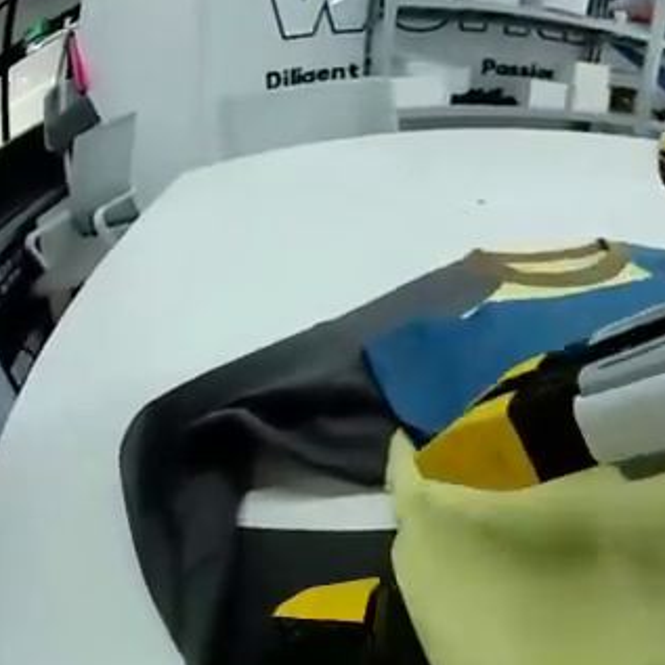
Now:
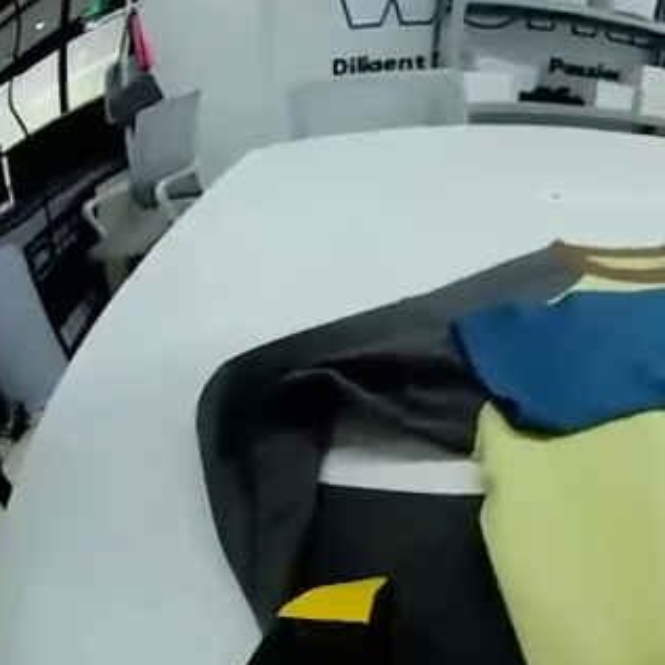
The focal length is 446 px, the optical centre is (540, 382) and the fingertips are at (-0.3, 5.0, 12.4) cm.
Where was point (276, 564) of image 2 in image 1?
[201, 611]
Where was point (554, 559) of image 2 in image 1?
[469, 592]
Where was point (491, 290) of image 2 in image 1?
[406, 307]
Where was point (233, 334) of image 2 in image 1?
[155, 374]
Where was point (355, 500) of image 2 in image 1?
[273, 542]
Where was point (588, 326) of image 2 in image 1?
[502, 338]
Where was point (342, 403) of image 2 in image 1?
[255, 444]
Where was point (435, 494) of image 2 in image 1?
[349, 531]
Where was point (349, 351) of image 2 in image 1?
[263, 386]
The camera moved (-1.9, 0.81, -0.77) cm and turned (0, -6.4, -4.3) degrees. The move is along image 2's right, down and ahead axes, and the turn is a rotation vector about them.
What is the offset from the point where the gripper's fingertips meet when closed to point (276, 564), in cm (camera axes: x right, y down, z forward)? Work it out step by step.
In image 1: (201, 611)
Lens distortion: too large to triangulate
Depth ≈ 12.9 cm
Right of the camera ≈ -9.4 cm
Down from the camera ≈ 6.5 cm
From the fingertips = (right, down, depth) − fingertips = (-9.4, 6.5, 12.9) − (-0.3, 5.0, 12.4) = (-9.1, 1.5, 0.5) cm
Is that point where the fingertips would close? no
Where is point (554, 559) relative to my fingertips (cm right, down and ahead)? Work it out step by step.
In image 1: (469, 592)
Lens distortion: too large to triangulate
Depth ≈ 15.2 cm
Right of the camera ≈ 0.5 cm
Down from the camera ≈ 6.4 cm
From the fingertips = (right, down, depth) − fingertips = (0.5, 6.4, 15.2) − (-0.3, 5.0, 12.4) = (0.8, 1.4, 2.8) cm
Is that point where the fingertips would close? no
